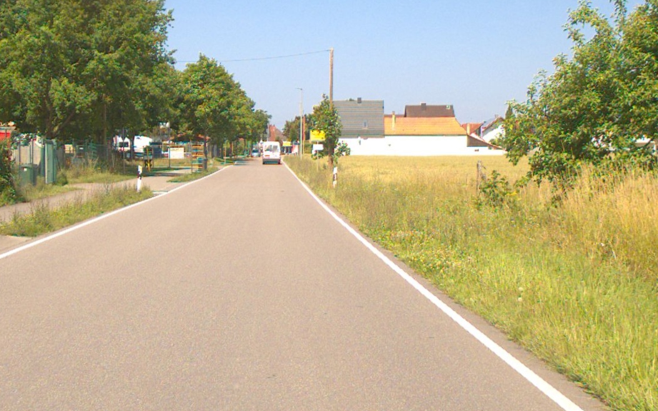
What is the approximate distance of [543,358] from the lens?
7.96 meters

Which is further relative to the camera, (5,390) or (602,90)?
(602,90)

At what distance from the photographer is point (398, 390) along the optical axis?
22.1 ft

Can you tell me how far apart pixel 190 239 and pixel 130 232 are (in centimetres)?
183

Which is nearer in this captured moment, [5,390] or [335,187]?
[5,390]

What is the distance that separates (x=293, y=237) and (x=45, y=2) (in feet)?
135

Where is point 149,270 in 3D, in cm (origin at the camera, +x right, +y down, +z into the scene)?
(-240, 83, 1344)

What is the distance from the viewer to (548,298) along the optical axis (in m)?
9.30

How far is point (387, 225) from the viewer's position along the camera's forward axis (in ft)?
63.8

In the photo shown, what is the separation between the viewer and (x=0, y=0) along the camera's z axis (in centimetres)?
5847

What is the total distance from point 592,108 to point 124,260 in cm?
926

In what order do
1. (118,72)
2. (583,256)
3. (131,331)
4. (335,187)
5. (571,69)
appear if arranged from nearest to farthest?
(131,331) → (583,256) → (571,69) → (335,187) → (118,72)

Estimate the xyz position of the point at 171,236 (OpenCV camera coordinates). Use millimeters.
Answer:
(-2952, 553, 18812)

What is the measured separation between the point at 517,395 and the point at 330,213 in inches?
790

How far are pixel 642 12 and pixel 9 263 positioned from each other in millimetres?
12041

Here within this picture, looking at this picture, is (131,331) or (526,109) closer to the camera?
(131,331)

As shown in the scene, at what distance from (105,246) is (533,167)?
861 centimetres

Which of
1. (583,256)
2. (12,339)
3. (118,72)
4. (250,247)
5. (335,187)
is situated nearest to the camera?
(12,339)

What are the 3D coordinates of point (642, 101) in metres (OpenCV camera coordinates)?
(5.38, -1.71, 17.63)

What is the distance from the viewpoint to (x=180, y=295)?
10984mm

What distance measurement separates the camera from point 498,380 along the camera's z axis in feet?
23.7

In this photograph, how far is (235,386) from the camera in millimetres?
6831

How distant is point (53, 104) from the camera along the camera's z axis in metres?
58.9
